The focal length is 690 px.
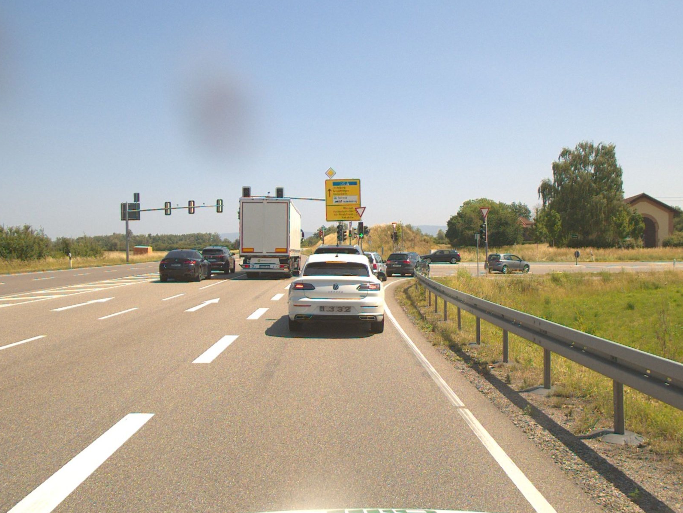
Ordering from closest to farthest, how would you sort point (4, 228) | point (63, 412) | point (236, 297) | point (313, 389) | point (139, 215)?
point (63, 412) < point (313, 389) < point (236, 297) < point (4, 228) < point (139, 215)

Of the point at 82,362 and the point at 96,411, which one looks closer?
the point at 96,411

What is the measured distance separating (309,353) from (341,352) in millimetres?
546

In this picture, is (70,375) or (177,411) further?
(70,375)

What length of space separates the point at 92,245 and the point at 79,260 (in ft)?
34.2

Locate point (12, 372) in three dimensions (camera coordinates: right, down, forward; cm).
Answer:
(-416, 139, 878)

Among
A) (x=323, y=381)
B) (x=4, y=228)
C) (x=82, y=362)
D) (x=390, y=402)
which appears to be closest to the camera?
(x=390, y=402)

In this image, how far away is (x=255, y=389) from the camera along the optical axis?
7653 millimetres

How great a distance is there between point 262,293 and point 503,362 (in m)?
15.6

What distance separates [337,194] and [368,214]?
111 inches

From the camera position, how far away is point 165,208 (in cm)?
7405

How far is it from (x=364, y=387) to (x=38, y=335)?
732 cm

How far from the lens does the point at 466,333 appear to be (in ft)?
43.2

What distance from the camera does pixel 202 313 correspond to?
658 inches

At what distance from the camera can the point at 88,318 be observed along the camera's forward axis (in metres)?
15.6

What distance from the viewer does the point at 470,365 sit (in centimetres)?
972

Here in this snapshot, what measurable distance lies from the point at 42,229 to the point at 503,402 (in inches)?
2215

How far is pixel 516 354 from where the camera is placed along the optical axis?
10.1 meters

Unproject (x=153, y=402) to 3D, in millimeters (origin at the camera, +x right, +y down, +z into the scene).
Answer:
(-1879, 1393, 6948)

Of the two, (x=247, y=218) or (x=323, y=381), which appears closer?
(x=323, y=381)

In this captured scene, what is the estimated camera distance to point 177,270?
31.6 m

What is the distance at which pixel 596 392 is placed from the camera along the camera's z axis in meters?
7.51

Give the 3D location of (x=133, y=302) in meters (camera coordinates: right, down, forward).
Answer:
(-6.11, 1.28, 20.45)
